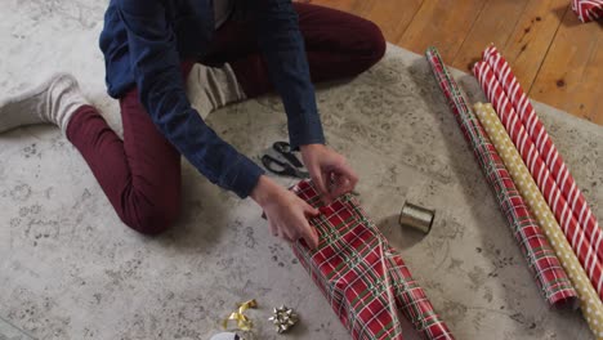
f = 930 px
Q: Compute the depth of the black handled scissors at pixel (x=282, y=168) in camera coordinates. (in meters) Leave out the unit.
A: 2.12
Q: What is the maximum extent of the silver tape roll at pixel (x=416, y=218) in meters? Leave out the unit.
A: 0.07
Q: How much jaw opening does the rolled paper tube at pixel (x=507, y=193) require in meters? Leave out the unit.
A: 0.05
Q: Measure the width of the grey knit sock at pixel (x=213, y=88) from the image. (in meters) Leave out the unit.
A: 0.10
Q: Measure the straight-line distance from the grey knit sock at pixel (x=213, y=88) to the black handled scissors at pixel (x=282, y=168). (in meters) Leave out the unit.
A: 0.26
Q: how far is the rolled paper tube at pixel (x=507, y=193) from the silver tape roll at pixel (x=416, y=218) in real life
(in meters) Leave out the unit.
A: 0.21
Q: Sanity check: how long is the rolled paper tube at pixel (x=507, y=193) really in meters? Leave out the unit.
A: 0.63
